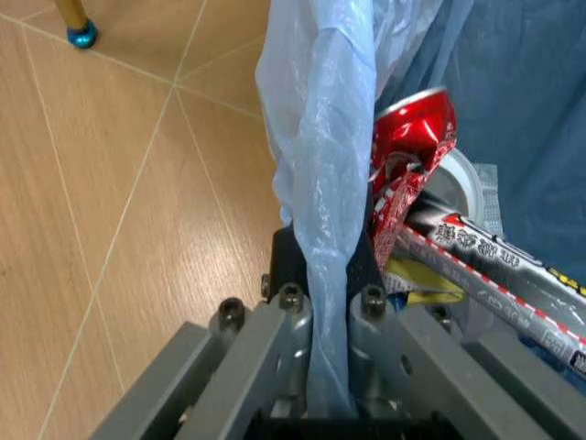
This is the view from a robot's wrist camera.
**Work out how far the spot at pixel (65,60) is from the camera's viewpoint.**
The depth of the spot at pixel (65,60) is 365 mm.

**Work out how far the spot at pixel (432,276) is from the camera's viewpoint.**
The depth of the spot at pixel (432,276) is 178 mm.

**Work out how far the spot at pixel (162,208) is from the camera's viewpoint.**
The depth of the spot at pixel (162,208) is 333 mm.

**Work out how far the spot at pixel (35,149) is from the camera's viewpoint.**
The depth of the spot at pixel (35,149) is 336 mm.

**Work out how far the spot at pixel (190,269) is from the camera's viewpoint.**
The depth of the spot at pixel (190,269) is 321 mm.

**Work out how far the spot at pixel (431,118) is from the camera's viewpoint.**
The depth of the spot at pixel (431,118) is 132 mm.

